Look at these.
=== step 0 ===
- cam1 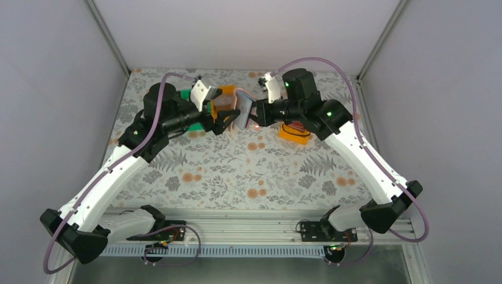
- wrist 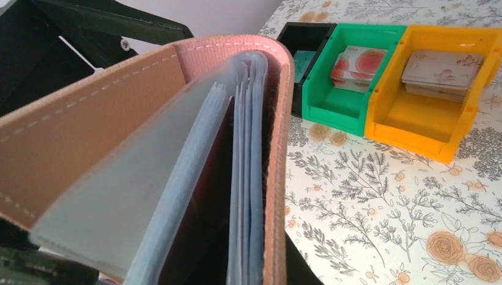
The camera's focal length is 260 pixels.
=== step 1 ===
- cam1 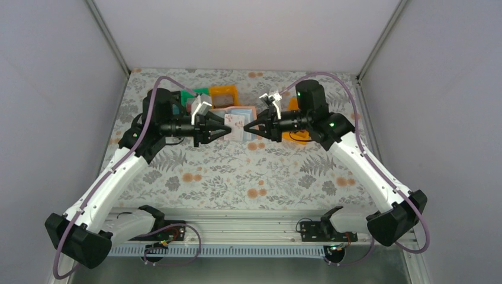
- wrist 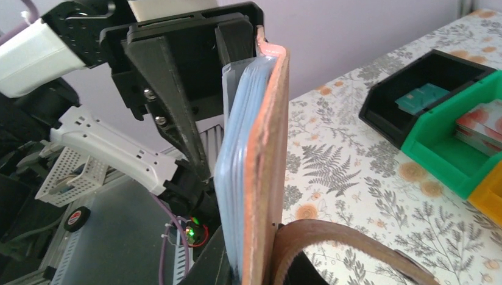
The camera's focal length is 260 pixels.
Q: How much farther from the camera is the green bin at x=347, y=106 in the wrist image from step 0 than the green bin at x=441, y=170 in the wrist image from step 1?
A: 4.2 inches.
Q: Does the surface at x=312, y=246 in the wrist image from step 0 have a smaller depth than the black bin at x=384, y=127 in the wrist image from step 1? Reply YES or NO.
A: YES.
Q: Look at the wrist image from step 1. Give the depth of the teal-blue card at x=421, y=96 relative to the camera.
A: 20.3 inches.
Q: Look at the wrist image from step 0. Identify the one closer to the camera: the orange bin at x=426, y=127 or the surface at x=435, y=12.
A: The orange bin at x=426, y=127.
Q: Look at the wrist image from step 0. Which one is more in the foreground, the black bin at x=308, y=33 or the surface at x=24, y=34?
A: The surface at x=24, y=34.
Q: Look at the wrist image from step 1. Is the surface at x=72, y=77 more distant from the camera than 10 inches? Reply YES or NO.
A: YES.
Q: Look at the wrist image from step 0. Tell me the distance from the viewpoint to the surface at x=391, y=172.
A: 16.0 inches.
